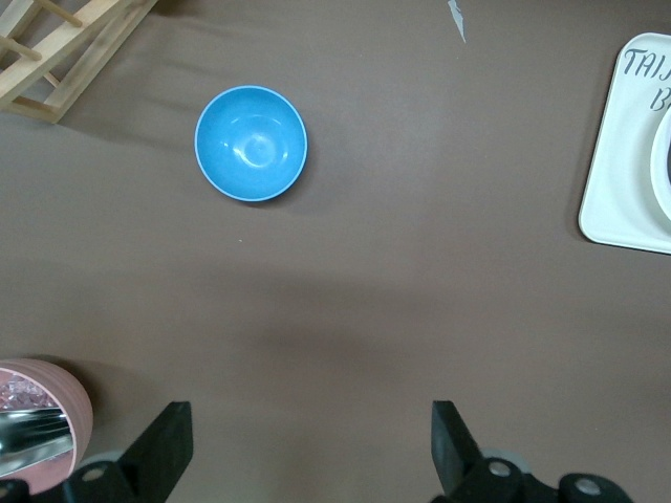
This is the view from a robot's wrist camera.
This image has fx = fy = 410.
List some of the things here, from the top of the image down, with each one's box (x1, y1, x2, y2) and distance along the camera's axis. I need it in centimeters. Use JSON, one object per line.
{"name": "wooden dish rack", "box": [0, 0, 157, 123], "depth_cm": 46.5}
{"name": "white rectangular tray", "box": [579, 34, 671, 254], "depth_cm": 53.5}
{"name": "blue bowl", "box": [195, 86, 307, 201], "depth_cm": 51.6}
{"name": "pink cup", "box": [0, 358, 93, 494], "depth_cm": 51.6}
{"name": "metal scoop", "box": [0, 408, 73, 477], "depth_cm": 54.0}

